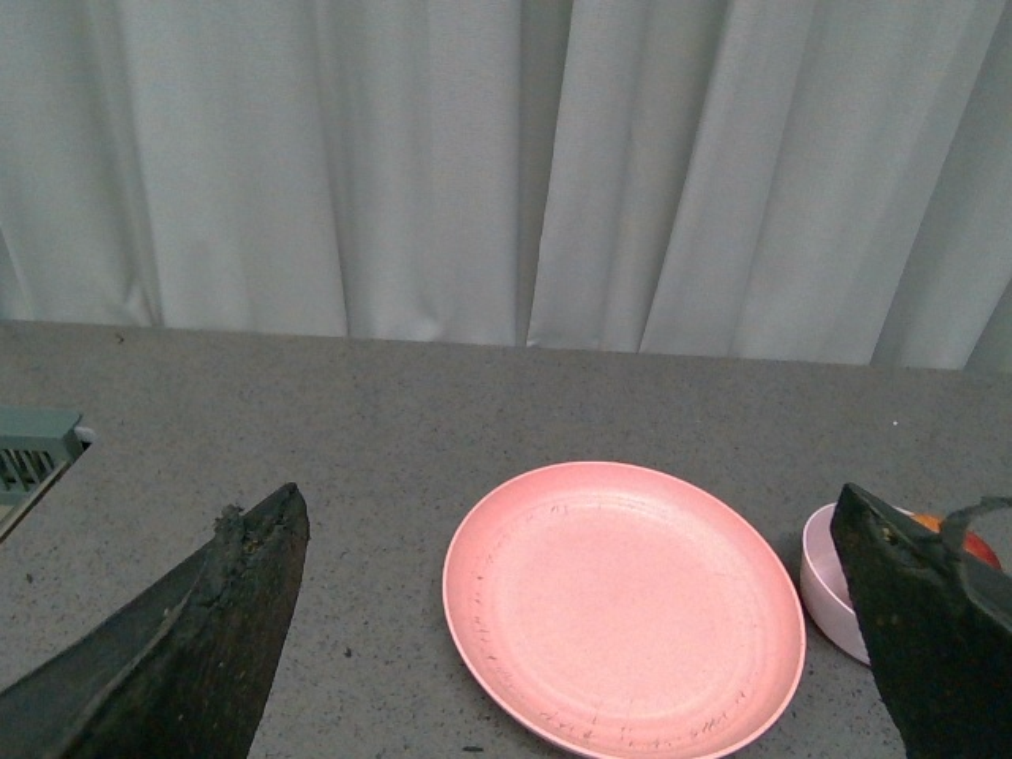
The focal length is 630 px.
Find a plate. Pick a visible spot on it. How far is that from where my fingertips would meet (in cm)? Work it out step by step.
Where the fingertips would meet: pixel (569, 503), depth ≈ 10.2 cm
Plate: pixel (623, 612), depth ≈ 41.0 cm
Ahead = object depth - fingertip depth = 41.0 - 10.2 = 30.8 cm
Right of the fingertips ≈ 6.7 cm
Down from the fingertips ≈ 12.7 cm
Total distance = sqrt(ahead^2 + right^2 + down^2) = sqrt(30.8^2 + 6.7^2 + 12.7^2) = 34.0 cm
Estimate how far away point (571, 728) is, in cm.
34.1
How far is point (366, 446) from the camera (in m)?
0.55
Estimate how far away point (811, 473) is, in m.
0.55
